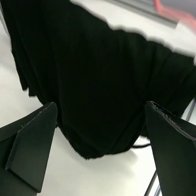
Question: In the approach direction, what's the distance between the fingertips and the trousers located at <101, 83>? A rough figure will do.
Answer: Around 0.05 meters to go.

